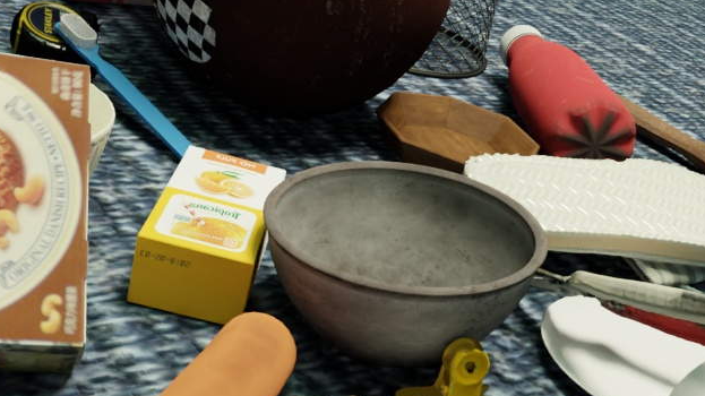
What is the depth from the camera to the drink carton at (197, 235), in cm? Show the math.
Opposite edges: (228, 154), (179, 315)
True size across the view ~ 9.2 cm
Size in the image = sqrt((228 - 179)**2 + (315 - 154)**2) = 168 px
Focal length ~ 1040 px
Distance = focal length * true size / size in the image = 1040 * 9.2 / 168 = 57.0 cm
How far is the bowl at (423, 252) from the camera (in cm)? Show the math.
Opposite edges: (267, 244), (547, 244)
True size across the view ~ 14.7 cm
Size in the image = 547 - 267 = 280 px
Distance = focal length * true size / size in the image = 1040 * 14.7 / 280 = 54.6 cm
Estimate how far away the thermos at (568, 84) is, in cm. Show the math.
Opposite edges: (508, 29), (628, 158)
True size across the view ~ 15.2 cm
Size in the image = sqrt((628 - 508)**2 + (158 - 29)**2) = 176 px
Distance = focal length * true size / size in the image = 1040 * 15.2 / 176 = 89.8 cm
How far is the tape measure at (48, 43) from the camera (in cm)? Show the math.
Opposite edges: (10, 29), (98, 29)
True size across the view ~ 6.3 cm
Size in the image = 98 - 10 = 88 px
Distance = focal length * true size / size in the image = 1040 * 6.3 / 88 = 74.5 cm
